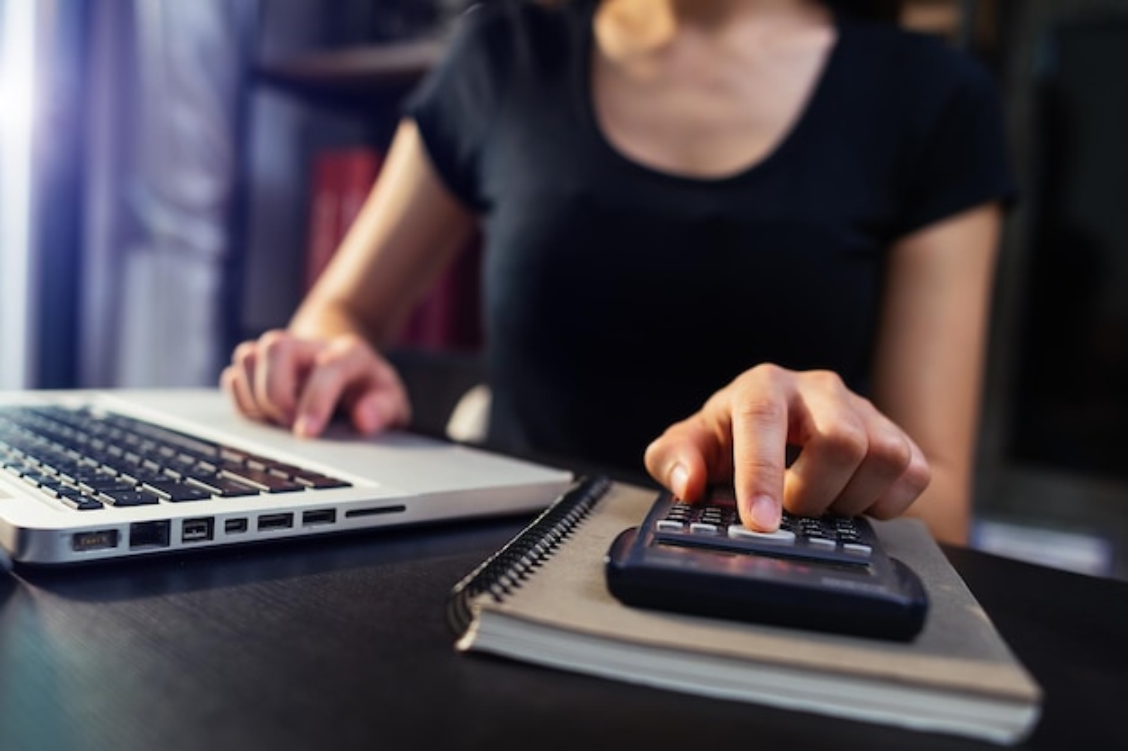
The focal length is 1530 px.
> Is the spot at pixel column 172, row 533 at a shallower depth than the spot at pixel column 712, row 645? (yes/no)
no
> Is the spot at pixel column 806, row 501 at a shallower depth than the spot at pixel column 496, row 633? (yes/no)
no
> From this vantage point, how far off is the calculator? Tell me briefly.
Maybe 39.5 cm.
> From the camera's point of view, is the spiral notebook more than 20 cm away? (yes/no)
yes
